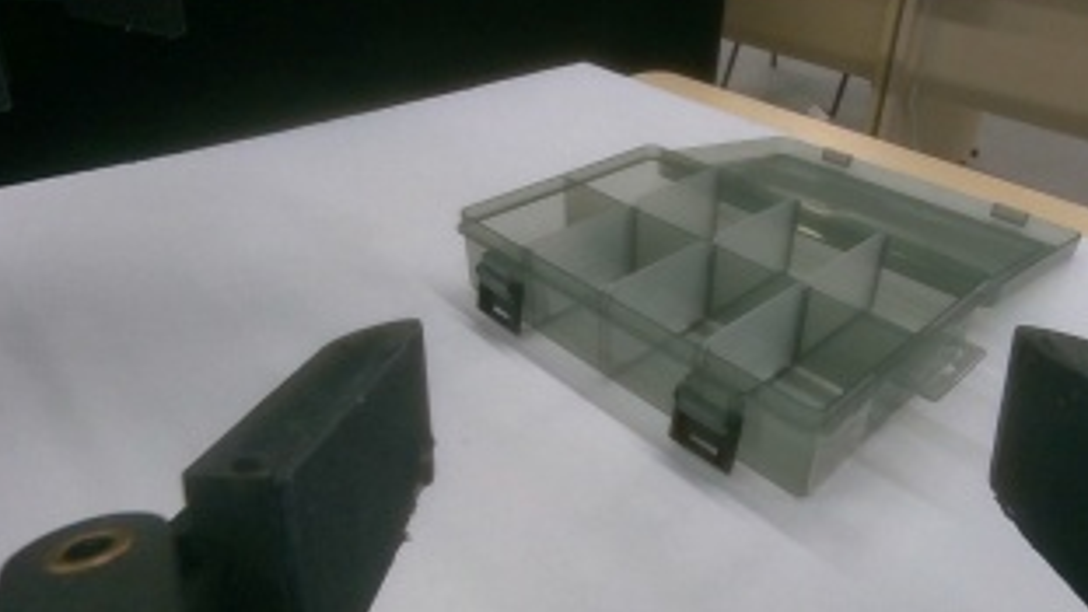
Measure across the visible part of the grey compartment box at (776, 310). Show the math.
Physical size ≈ 23.2 cm
Endpoints: (463, 210), (963, 370)
Size in pixels = √((963 − 463)² + (370 − 210)²) = 525 px
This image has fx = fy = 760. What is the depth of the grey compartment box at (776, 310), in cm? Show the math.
Distance = focal length × physical size ÷ size in pixels = 760 × 23.2 ÷ 525 = 33.6 cm
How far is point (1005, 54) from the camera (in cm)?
153.5
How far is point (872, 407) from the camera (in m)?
0.264
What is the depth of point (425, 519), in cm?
24.9
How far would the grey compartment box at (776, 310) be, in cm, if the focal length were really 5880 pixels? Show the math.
Distance = focal length × physical size ÷ size in pixels = 5880 × 23.2 ÷ 525 = 259.8 cm
